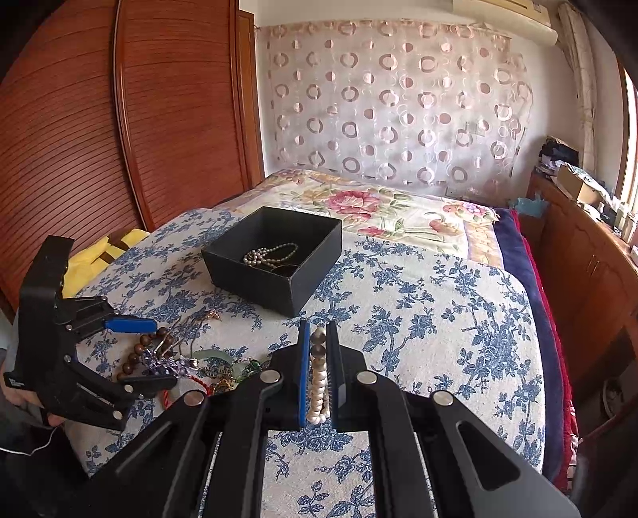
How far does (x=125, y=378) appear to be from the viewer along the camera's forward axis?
13.6 cm

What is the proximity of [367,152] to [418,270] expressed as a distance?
74.50 inches

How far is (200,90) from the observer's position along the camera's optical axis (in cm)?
84.8

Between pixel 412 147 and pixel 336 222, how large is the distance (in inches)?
72.64

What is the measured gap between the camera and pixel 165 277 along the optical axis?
0.322m

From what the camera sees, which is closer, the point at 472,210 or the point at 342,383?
the point at 342,383

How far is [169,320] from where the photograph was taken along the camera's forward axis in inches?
10.03

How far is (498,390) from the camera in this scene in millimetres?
165

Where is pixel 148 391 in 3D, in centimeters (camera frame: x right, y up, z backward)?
(-13.8, -10.0, -14.7)

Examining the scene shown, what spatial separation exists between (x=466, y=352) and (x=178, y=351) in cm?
30.0

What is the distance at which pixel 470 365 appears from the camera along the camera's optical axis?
7.59 inches

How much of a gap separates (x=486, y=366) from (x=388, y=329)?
0.114 meters

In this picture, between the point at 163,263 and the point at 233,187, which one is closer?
the point at 163,263

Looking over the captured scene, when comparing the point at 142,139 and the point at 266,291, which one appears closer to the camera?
the point at 266,291

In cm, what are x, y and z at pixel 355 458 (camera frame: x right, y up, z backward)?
(2.8, -14.2, -14.2)

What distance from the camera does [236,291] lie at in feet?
0.918

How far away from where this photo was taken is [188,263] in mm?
347
